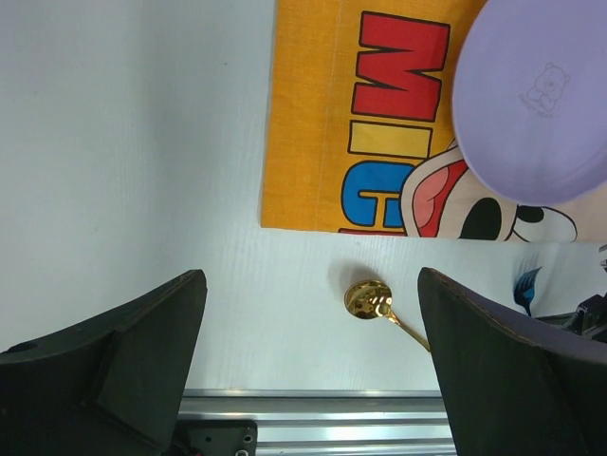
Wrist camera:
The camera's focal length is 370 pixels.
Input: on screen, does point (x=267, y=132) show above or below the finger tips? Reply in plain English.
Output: Point (x=267, y=132) appears above the finger tips in the image.
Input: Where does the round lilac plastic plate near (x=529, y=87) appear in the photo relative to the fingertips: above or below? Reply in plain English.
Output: In the photo, the round lilac plastic plate near (x=529, y=87) is above the fingertips.
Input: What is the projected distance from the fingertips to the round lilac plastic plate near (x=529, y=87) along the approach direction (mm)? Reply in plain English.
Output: Looks like 216 millimetres.
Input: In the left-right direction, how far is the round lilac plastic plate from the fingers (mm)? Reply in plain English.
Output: Roughly 187 millimetres right.
